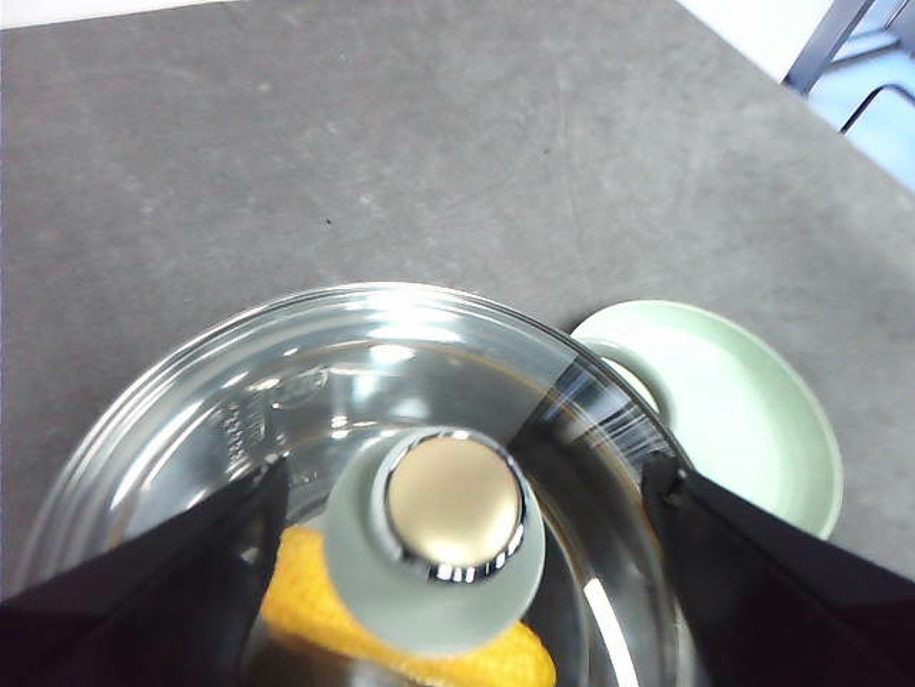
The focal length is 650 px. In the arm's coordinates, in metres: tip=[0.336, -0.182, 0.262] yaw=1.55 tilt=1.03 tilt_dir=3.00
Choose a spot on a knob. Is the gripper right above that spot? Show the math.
Knob: pixel (449, 537)
Going straight down, the gripper lands at: (419, 621)
Gap right in the image ≈ 0.005 m
Gap up in the image ≈ 0.015 m
Image right, in the arm's axes = (cos(yaw), sin(yaw)) = (cos(1.55), sin(1.55)) = (0.021, 1.000)
Image up, in the arm's axes = (-sin(yaw), cos(yaw)) = (-1.000, 0.021)
Move = gap right · image right + gap up · image up = 0.005 · (0.021, 1.000) + 0.015 · (-1.000, 0.021) = (-0.015, 0.005) m
New position = tip + move = (0.336, -0.182) + (-0.015, 0.005) = (0.321, -0.177) m
Length of the move = √((-0.015)² + 0.005²) = 0.016 m
Lined up (within 0.02 m)? 0.016 < 0.02, so yes
